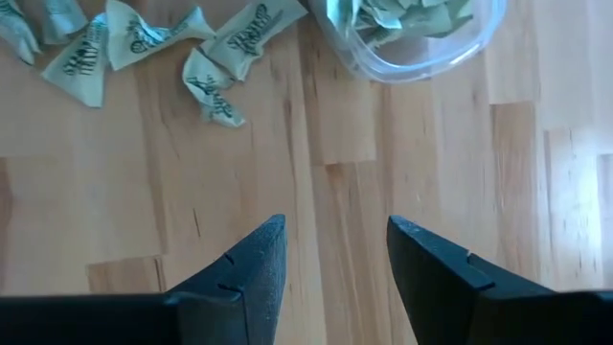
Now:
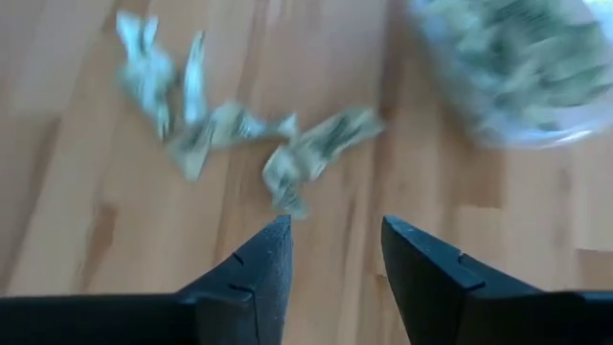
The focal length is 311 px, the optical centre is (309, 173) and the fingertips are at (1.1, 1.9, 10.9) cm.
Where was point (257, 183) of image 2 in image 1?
[177, 96]
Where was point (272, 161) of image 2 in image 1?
[190, 66]
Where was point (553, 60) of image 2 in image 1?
out of view
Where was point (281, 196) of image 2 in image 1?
[210, 104]
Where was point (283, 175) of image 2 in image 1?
[206, 81]
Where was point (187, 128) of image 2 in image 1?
[65, 46]
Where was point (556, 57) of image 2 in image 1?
out of view
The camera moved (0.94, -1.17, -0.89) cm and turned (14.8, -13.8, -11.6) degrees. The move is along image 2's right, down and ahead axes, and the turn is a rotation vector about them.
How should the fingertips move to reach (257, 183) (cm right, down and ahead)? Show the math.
Same point in image 1: (177, 96)
Lens distortion: small
Corrected for the turn = (177, 96) rotated by (-14.8, 13.8, 11.6) degrees = (270, 165)
Parallax in y = 165 - 183 = -18 px
Pixels from centre = 165 - 173 = -8 px
Depth = (focal length * move down - pixels from centre * move ahead) / parallax = (311 * (-1.17) - (-8) * (-0.89)) / (-18) = (-363.87 - 7.12) / (-18) = -370.99 / (-18) = 20.6 cm
Right of the camera = (x - centre x) * depth / focal length = (257 - 309) * 20.6 / 311 = -3.4 cm
Down from the camera = (y - centre y) * depth / focal length = (183 - 173) * 20.6 / 311 = 0.7 cm
Offset = (right, down, depth) - fingertips = (-3.4, 0.7, 20.6) - (1.1, 1.9, 10.9) = (-4.5, -1.2, 9.7) cm
Is that point where the fingertips would close? no
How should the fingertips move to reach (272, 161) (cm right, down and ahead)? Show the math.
Same point in image 1: (190, 66)
Lens distortion: small
Corrected for the turn = (190, 66) rotated by (-14.8, 13.8, 11.6) degrees = (287, 141)
Parallax in y = 141 - 161 = -20 px
Pixels from centre = 141 - 173 = -32 px
Depth = (focal length * move down - pixels from centre * move ahead) / parallax = (311 * (-1.17) - (-32) * (-0.89)) / (-20) = (-363.87 - 28.48) / (-20) = -392.35 / (-20) = 19.6 cm
Right of the camera = (x - centre x) * depth / focal length = (272 - 309) * 19.6 / 311 = -2.3 cm
Down from the camera = (y - centre y) * depth / focal length = (161 - 173) * 19.6 / 311 = -0.8 cm
Offset = (right, down, depth) - fingertips = (-2.3, -0.8, 19.6) - (1.1, 1.9, 10.9) = (-3.4, -2.7, 8.7) cm
Is that point where the fingertips would close? no
